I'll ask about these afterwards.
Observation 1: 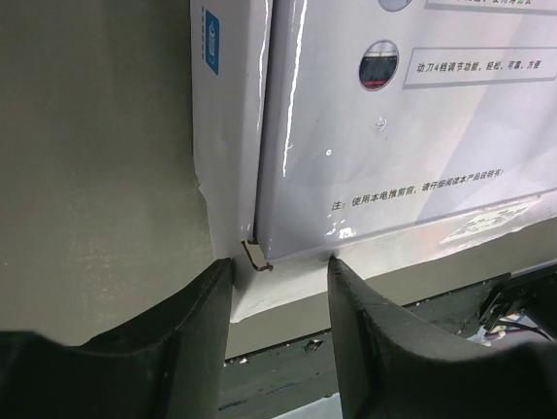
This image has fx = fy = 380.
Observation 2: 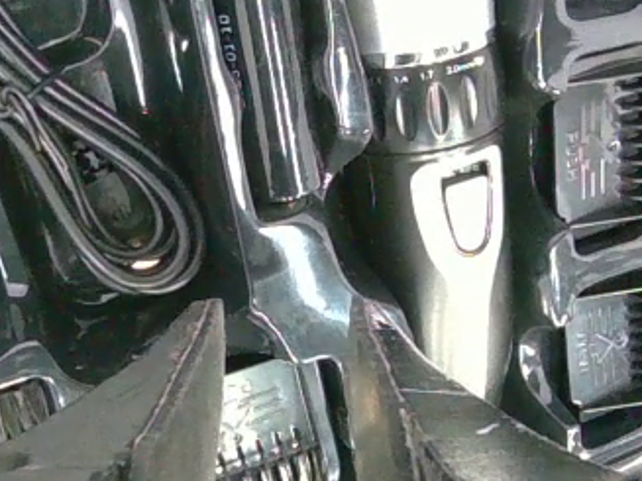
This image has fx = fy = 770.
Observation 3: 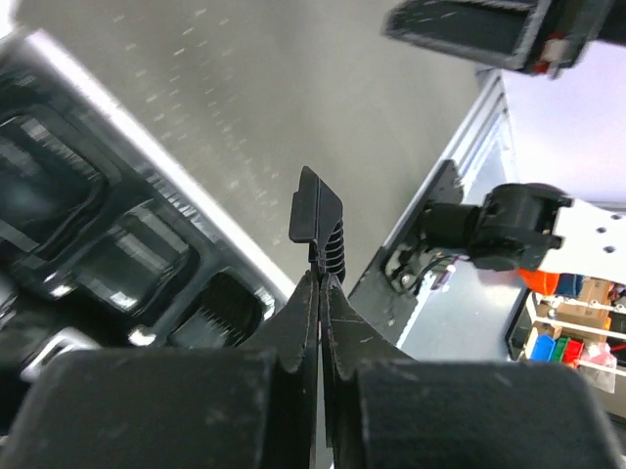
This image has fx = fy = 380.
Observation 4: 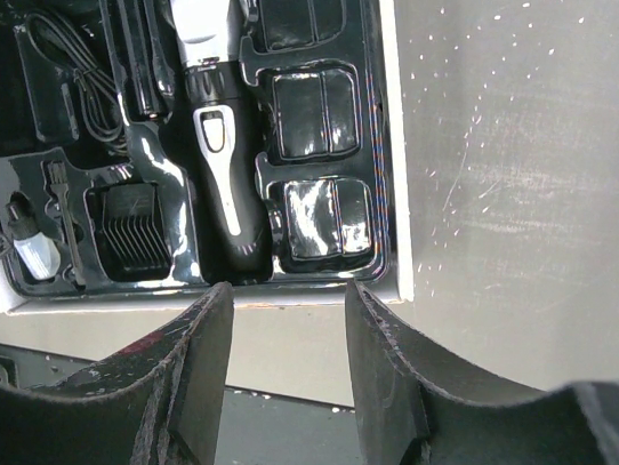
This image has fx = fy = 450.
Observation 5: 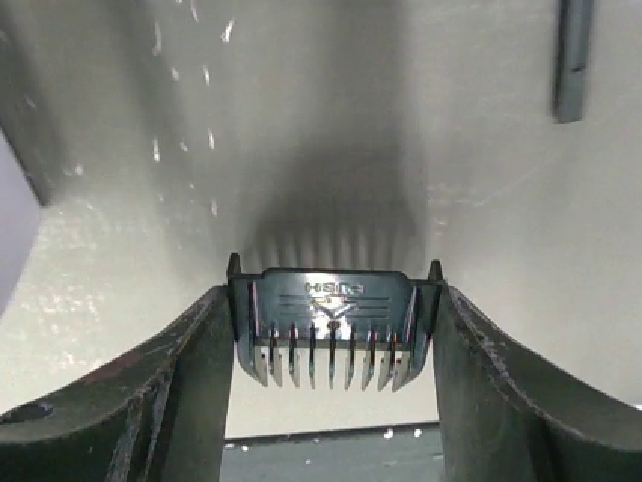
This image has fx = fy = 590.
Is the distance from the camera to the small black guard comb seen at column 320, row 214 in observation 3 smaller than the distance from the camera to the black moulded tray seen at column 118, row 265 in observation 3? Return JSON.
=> {"value": true}
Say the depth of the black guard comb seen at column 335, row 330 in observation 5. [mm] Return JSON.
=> {"value_mm": 147}
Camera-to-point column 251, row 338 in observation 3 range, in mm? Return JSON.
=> {"value_mm": 84}
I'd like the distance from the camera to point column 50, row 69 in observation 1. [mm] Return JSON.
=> {"value_mm": 129}
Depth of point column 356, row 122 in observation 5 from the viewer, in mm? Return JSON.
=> {"value_mm": 132}
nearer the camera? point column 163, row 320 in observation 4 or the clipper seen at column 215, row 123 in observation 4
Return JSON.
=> {"value": "clipper seen at column 215, row 123 in observation 4"}
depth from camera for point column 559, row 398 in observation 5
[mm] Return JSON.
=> {"value_mm": 77}
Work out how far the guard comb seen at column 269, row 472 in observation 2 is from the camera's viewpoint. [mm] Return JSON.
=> {"value_mm": 186}
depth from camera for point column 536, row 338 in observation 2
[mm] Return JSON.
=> {"value_mm": 214}
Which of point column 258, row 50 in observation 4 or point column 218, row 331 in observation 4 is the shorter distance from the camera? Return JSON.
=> {"value": "point column 218, row 331 in observation 4"}
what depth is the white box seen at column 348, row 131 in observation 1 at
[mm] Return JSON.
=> {"value_mm": 113}
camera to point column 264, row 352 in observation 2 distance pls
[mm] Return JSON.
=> {"value_mm": 176}
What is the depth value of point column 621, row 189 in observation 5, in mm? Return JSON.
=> {"value_mm": 147}
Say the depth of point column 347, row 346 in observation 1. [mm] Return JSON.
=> {"value_mm": 101}
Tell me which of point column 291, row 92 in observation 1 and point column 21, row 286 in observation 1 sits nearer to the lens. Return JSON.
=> {"value": "point column 291, row 92 in observation 1"}
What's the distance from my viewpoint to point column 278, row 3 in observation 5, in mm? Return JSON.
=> {"value_mm": 115}
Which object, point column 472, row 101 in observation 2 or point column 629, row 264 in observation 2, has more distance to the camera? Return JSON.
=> {"value": "point column 629, row 264 in observation 2"}
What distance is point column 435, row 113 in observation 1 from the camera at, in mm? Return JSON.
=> {"value_mm": 123}
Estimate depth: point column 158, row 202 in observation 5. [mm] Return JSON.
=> {"value_mm": 144}
